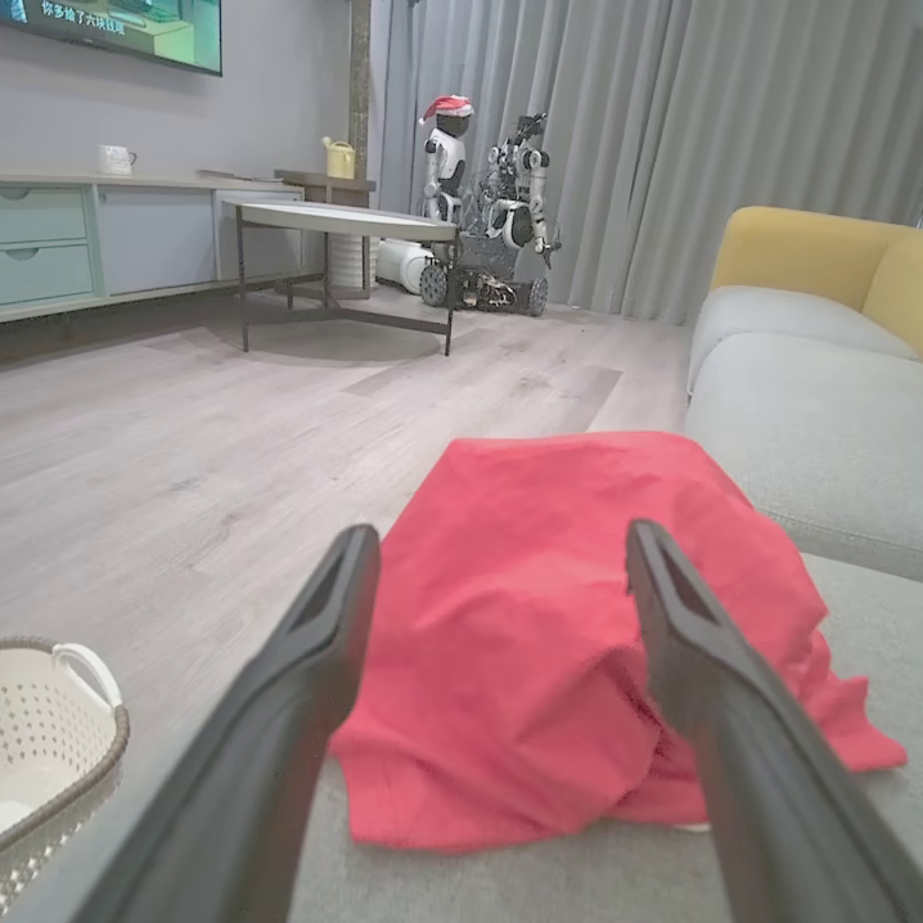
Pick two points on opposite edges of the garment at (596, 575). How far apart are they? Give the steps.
Real size ≈ 16.0 cm
Endpoints: (580, 436), (626, 819)
Size in pixels = √((626 − 580)² + (819 − 436)²) = 386 px
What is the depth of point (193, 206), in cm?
211.3
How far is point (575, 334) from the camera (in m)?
2.995
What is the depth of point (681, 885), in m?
0.233
